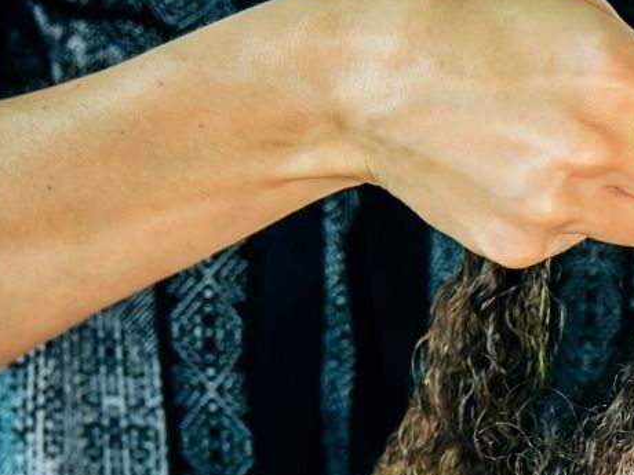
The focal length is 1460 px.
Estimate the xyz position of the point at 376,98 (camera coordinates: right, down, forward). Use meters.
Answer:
(0.02, -0.05, 0.50)

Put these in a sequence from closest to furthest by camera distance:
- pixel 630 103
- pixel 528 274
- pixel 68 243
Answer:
pixel 630 103, pixel 68 243, pixel 528 274

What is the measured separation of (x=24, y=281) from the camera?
563 mm

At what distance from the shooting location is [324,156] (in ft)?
1.74

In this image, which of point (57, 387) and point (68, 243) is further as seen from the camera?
point (57, 387)

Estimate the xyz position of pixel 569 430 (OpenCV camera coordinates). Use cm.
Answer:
(13, 10, 72)

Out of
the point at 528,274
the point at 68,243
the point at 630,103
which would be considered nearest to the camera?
the point at 630,103

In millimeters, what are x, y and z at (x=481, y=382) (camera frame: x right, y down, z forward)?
(77, 68, 682)

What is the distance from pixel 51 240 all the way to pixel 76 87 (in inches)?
2.3

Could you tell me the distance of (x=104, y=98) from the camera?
0.55m

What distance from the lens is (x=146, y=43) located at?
0.73m

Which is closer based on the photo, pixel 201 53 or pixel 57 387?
pixel 201 53

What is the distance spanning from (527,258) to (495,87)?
7 cm

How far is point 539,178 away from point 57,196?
183mm

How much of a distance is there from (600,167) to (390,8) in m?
0.09

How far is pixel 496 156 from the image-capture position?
1.61 feet

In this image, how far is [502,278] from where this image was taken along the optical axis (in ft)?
2.20

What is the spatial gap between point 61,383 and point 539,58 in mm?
348

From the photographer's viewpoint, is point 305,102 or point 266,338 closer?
point 305,102

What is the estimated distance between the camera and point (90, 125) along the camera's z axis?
1.78 ft

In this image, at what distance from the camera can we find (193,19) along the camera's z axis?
0.74 metres

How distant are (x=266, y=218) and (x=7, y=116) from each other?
0.11 meters

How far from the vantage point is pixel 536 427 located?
715mm
